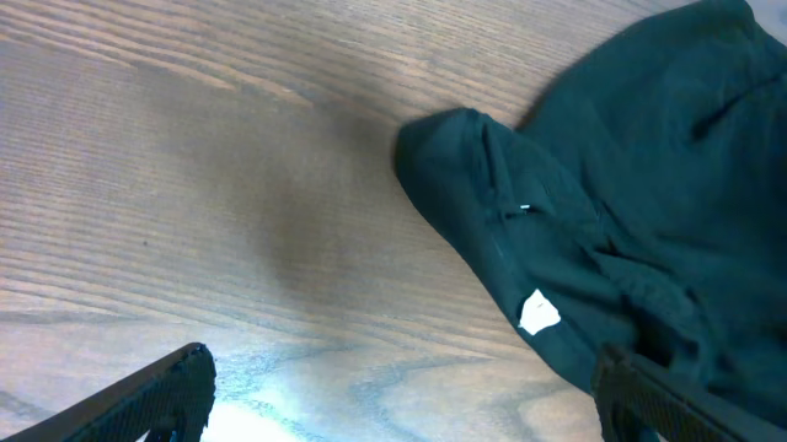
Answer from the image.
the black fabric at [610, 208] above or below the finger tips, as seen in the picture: above
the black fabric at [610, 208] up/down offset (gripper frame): down: 0.074 m
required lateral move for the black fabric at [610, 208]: right
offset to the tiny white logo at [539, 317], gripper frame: right: 0.108 m, down: 0.125 m and forward: 0.168 m
